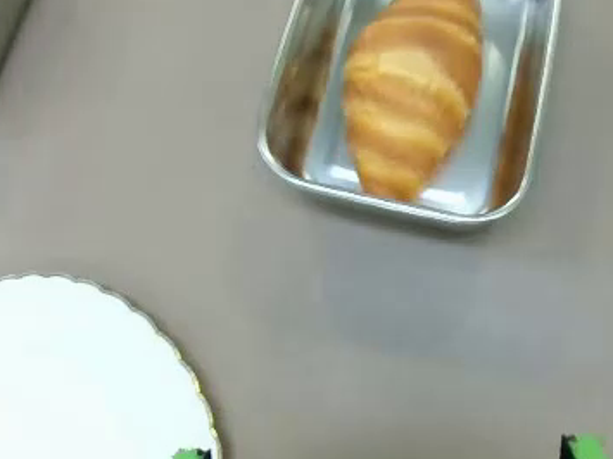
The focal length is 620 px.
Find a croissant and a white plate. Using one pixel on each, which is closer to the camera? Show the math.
Croissant: at (413, 62), depth ≈ 28.5 cm
White plate: at (52, 408), depth ≈ 31.9 cm
Compare the depths: 28.5 < 31.9
Answer: croissant
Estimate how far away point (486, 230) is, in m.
0.322
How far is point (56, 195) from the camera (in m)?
0.344
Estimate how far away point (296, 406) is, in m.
0.317
